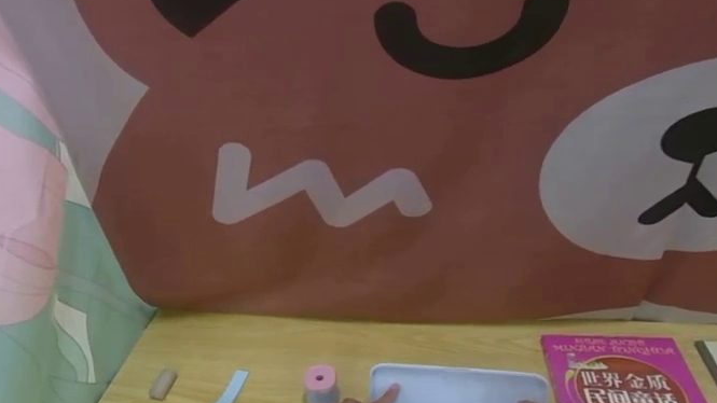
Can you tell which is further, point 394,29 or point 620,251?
point 620,251

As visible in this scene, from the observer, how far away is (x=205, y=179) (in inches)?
25.97

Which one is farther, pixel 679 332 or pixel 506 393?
pixel 679 332

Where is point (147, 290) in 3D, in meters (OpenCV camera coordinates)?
(-0.341, 0.160, 0.792)

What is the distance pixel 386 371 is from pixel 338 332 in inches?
7.09

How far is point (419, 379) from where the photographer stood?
59.3 cm

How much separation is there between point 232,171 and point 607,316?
23.36 inches

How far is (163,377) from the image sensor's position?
698 millimetres

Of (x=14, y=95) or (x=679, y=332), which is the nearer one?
(x=14, y=95)

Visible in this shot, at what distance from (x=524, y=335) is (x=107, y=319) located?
23.86 inches

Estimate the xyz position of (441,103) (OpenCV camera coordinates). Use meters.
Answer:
(0.091, -0.120, 0.586)

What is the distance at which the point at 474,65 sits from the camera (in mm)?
556

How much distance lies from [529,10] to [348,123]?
0.715 feet

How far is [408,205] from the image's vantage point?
657 mm

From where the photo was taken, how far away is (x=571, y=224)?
2.137 feet

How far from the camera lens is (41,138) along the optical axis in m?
0.562

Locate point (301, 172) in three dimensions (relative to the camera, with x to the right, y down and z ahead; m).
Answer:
(-0.073, -0.040, 0.641)

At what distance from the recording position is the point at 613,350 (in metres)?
0.690

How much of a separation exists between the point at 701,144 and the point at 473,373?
0.371 meters

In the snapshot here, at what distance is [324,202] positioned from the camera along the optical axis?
663 millimetres

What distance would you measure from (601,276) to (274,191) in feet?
1.500
